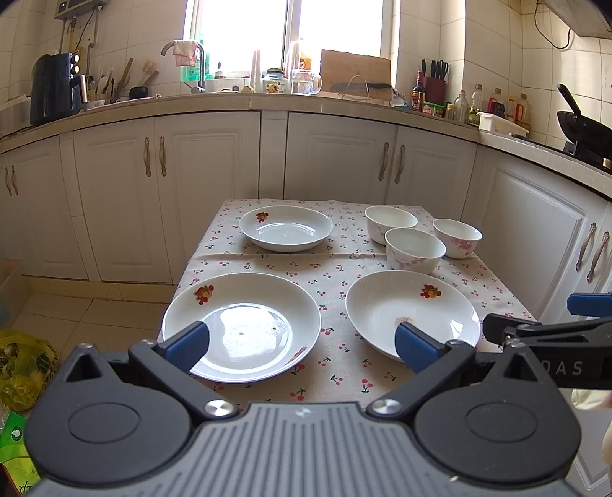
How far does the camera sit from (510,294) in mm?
415

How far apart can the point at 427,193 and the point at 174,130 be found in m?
0.951

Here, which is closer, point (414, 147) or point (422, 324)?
point (422, 324)

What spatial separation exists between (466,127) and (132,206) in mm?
1274

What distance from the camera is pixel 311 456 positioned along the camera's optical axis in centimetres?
4.1

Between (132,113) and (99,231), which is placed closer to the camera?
(132,113)

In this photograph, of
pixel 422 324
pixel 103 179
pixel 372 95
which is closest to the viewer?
pixel 422 324

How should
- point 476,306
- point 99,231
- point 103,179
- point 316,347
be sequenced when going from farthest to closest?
point 99,231 > point 103,179 > point 476,306 > point 316,347

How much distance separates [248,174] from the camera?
926 millimetres

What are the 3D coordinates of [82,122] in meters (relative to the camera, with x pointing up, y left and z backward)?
(0.481, 0.787, -0.700)

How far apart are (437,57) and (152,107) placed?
4.648ft

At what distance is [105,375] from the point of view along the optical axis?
2.55 inches

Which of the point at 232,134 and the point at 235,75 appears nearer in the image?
the point at 232,134

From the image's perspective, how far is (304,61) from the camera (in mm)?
1156

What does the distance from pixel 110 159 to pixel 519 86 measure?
195.2cm

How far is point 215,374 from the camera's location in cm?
26.3

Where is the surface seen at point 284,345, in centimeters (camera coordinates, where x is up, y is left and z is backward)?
(-9.9, 2.1, -31.2)

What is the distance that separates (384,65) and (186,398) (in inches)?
60.20

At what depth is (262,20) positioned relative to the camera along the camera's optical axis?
1.095m

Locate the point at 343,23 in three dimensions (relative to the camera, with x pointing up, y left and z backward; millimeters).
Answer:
(1239, -214, -1128)

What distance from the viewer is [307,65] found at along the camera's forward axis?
1169 mm

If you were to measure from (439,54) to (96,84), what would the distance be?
1.828 meters

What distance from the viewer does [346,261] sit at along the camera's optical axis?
0.488m
